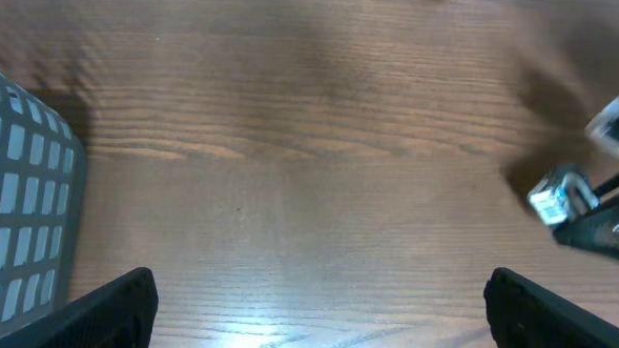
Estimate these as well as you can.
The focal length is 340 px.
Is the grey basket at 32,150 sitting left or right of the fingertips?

I'm going with left.

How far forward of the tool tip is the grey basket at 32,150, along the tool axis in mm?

Roughly 157 millimeters.

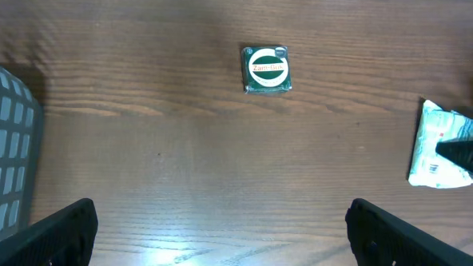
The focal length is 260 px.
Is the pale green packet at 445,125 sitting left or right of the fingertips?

I'm going with right.

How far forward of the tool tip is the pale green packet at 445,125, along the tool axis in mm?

Roughly 269 millimeters.

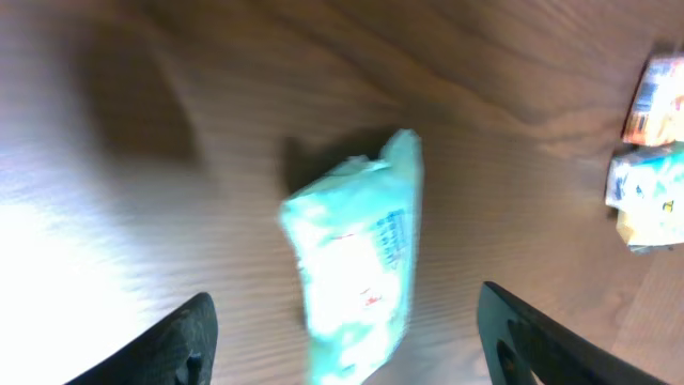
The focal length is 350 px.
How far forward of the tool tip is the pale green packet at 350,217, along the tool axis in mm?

Roughly 48 millimeters.

